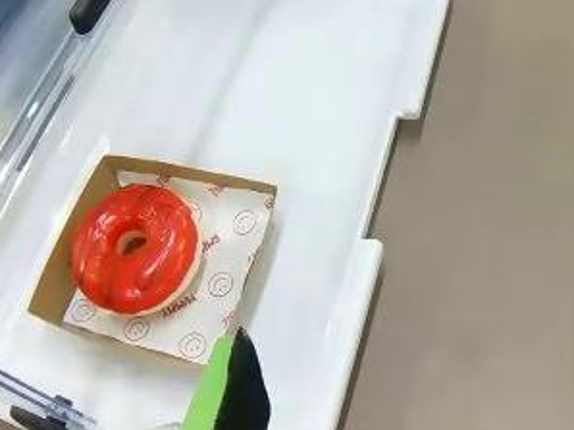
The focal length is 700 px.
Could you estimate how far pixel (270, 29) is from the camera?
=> 57.0 centimeters.
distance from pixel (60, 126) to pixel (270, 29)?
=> 19.4 centimeters.
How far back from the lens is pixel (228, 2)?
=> 59.8 centimeters.
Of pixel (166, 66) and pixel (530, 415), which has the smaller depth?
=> Pixel (530, 415).
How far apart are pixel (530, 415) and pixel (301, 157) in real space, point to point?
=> 23.8 centimeters.
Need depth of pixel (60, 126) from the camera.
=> 56.4 centimeters.
